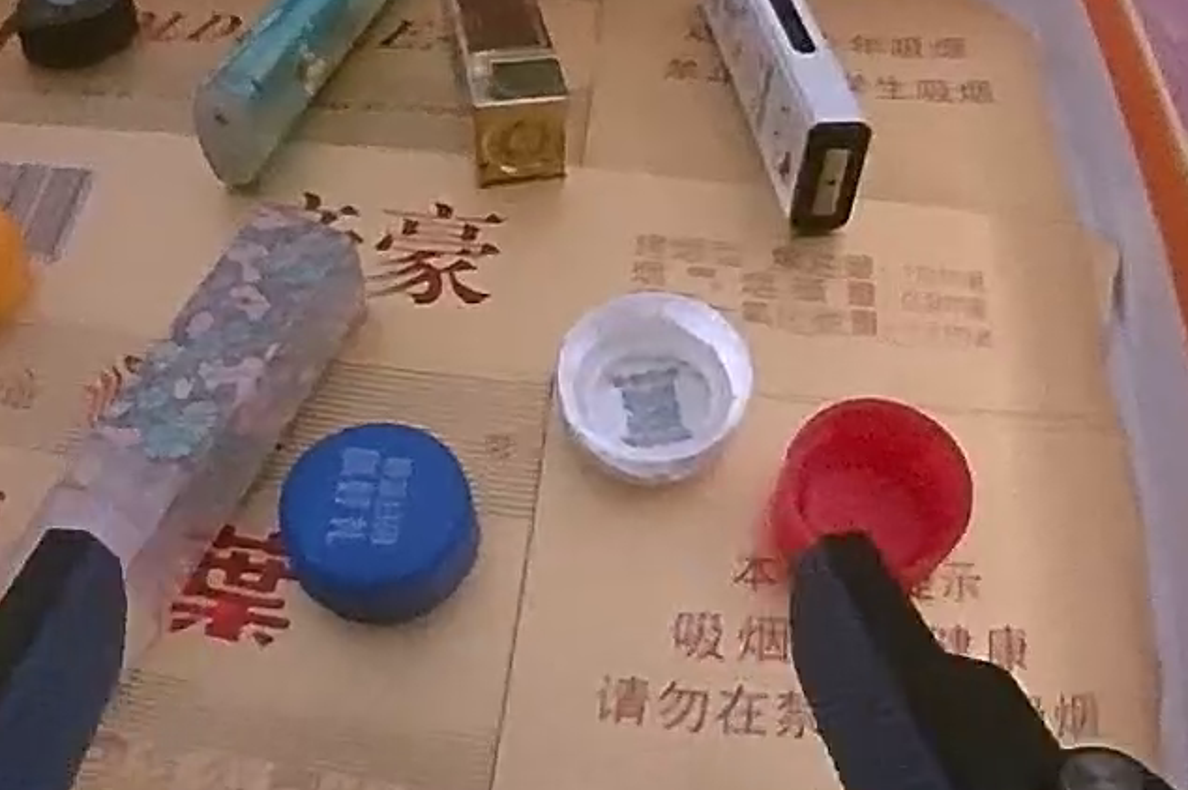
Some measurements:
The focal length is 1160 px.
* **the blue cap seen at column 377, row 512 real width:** 2.8cm
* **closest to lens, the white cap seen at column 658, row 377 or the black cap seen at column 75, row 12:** The white cap
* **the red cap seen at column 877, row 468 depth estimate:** 17.3cm
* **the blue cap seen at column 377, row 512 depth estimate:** 16.6cm
